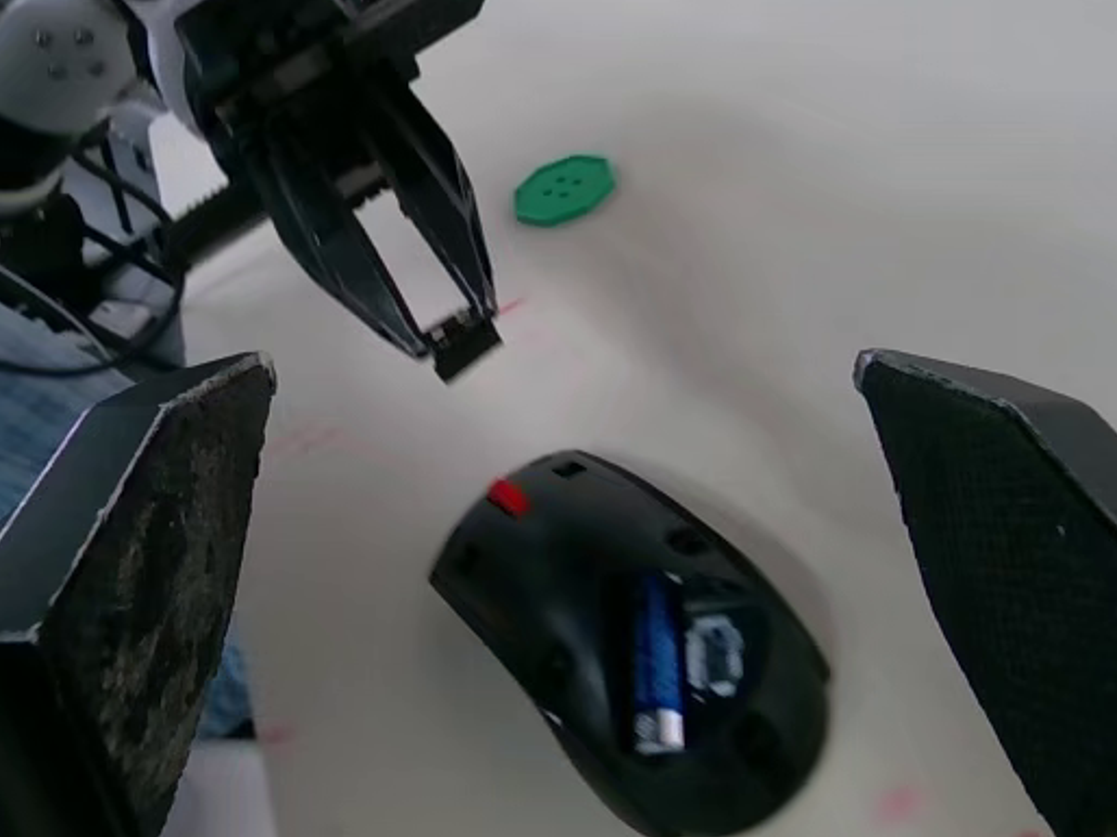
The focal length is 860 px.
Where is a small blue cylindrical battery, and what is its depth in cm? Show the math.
Location: (657, 661)
Endpoints: (660, 575), (660, 753)
Span in pixels = 753 − 575 = 178 px
Physical span ≈ 3.5 cm
Depth = focal length × physical span ÷ span in pixels = 860 × 3.5 ÷ 178 = 16.9 cm
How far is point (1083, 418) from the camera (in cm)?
7.2
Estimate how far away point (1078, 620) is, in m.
0.065
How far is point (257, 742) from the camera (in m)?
0.229
